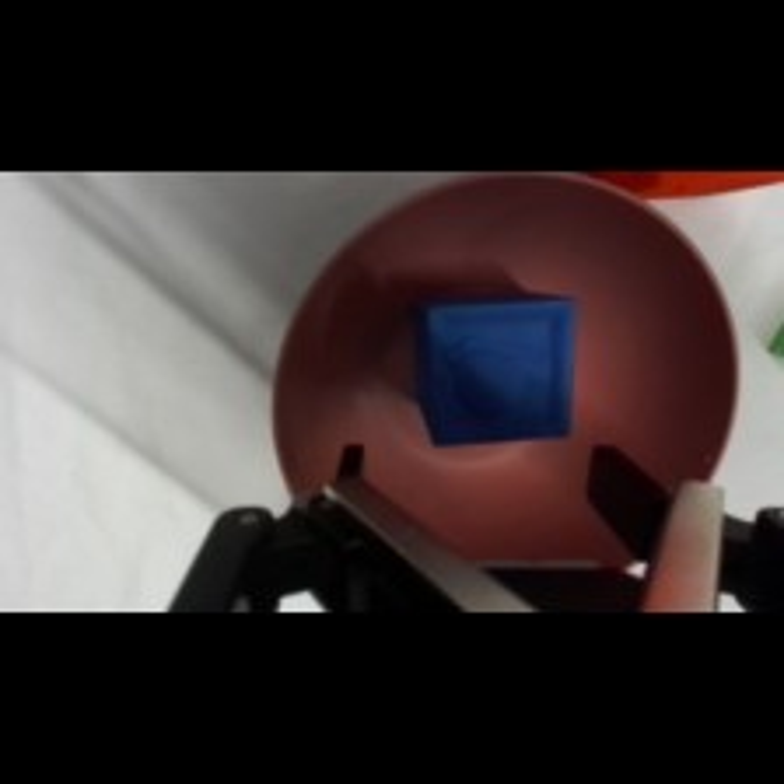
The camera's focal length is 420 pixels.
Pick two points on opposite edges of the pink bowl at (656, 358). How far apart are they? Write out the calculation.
Real size ≈ 16.6 cm
Edge pixels: (314, 288), (726, 444)
Apparent size = √((726 − 314)² + (444 − 288)²) = 441 px
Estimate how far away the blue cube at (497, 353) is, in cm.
15.3
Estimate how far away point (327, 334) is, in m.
0.17
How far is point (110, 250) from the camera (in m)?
0.19
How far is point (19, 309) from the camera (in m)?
0.19
